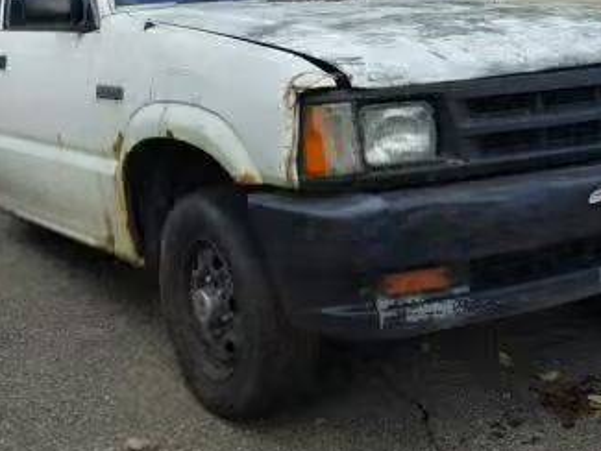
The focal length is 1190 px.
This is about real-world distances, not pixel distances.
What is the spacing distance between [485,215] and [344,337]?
1.64ft

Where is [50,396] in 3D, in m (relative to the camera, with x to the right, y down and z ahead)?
(-0.81, 0.56, 3.96)

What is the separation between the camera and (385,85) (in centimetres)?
314

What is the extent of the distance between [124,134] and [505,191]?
4.55 ft

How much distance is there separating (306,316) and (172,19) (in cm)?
125

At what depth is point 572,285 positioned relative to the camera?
11.2 feet

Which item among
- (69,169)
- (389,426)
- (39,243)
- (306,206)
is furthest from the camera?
(39,243)

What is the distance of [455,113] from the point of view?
3.22 m

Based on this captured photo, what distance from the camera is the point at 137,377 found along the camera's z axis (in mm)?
4111

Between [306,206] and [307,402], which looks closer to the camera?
[306,206]

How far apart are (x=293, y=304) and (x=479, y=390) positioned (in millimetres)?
1009

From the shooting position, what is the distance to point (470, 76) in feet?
10.6

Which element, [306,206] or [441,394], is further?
[441,394]

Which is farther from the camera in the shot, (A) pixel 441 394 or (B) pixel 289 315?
(A) pixel 441 394

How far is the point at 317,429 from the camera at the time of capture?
12.2 ft

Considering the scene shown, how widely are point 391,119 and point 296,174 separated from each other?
298 mm

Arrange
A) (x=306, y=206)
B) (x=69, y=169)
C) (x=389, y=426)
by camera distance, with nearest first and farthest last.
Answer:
(x=306, y=206), (x=389, y=426), (x=69, y=169)

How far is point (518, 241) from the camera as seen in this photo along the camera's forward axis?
323 centimetres

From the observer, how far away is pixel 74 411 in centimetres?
386

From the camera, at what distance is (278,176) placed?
10.5ft

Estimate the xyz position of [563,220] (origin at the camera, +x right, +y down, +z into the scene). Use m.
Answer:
(0.73, -0.01, 3.29)

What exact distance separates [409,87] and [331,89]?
216mm

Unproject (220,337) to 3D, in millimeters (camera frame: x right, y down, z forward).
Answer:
(-245, 345, 3728)
